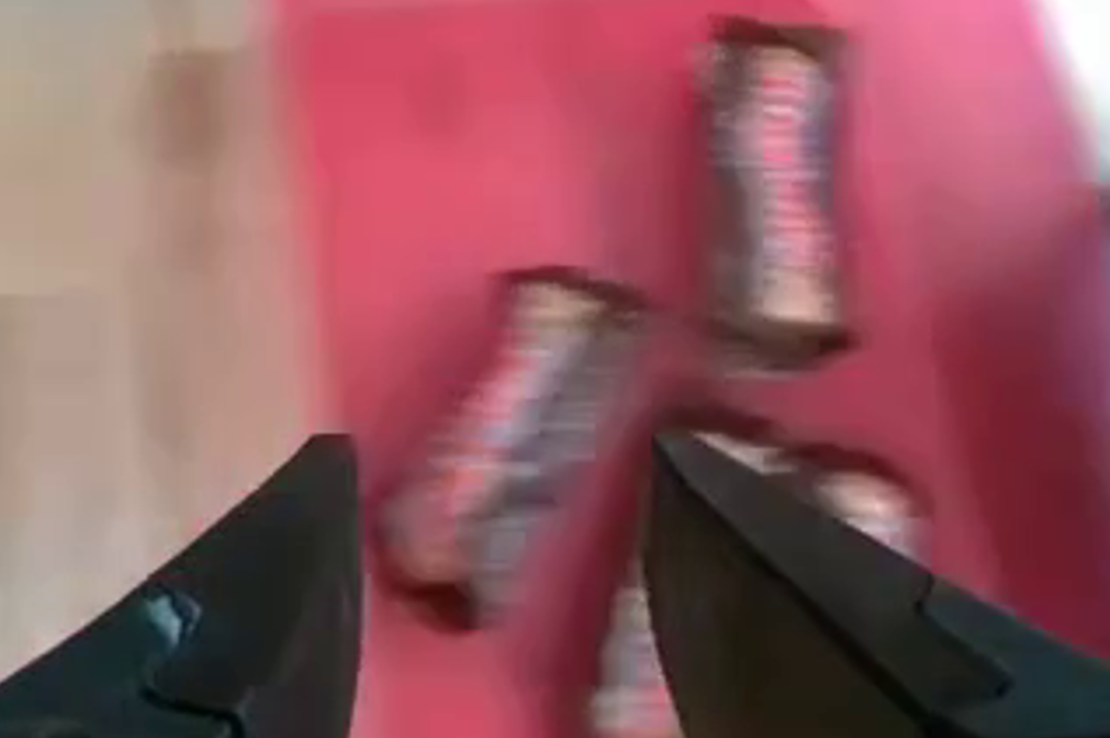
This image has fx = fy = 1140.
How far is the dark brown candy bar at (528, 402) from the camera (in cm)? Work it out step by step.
Physical size ≈ 8.6 cm
Endpoints: (427, 596), (592, 280)
Size in pixels = √((592 - 427)² + (596 - 280)²) = 356 px
Depth = focal length · physical size / size in pixels = 1140 · 8.6 / 356 = 27.5 cm
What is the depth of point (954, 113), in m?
0.299
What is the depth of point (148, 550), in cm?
27.4
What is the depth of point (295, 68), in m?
0.312
